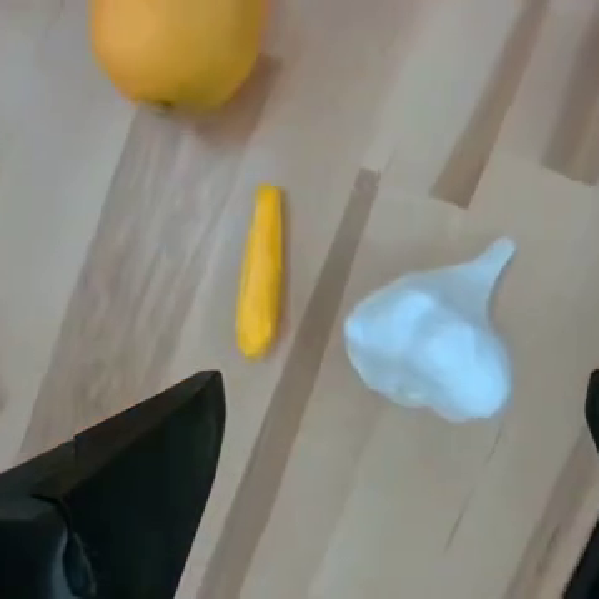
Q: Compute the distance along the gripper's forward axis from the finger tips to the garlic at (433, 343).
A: 51 millimeters.
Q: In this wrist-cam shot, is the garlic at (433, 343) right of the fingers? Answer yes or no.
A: Yes.
